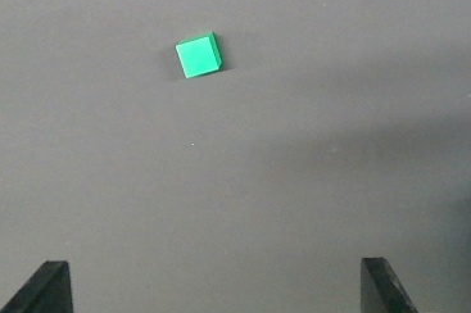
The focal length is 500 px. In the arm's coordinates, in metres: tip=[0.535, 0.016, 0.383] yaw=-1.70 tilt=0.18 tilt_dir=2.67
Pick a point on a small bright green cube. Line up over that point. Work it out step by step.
Small bright green cube: pixel (198, 53)
Where the gripper would land: (261, 68)
Error right in the picture ≈ -0.066 m
Error up in the picture ≈ 0.021 m
Picture right, in the arm's axes = (cos(yaw), sin(yaw)) = (cos(-1.70), sin(-1.70)) = (-0.129, -0.992)
Picture up, in the arm's axes = (-sin(yaw), cos(yaw)) = (0.992, -0.129)
Move = error right × picture right + error up × picture up = -0.066 × (-0.129, -0.992) + 0.021 × (0.992, -0.129) = (0.029, 0.063) m
Goal = tip + move = (0.535, 0.016) + (0.029, 0.063) = (0.564, 0.079) m
Length of the move = √(0.029² + 0.063²) = 0.069 m
Lined up to begin with (within 0.02 m)? 0.069 ≥ 0.02, so no
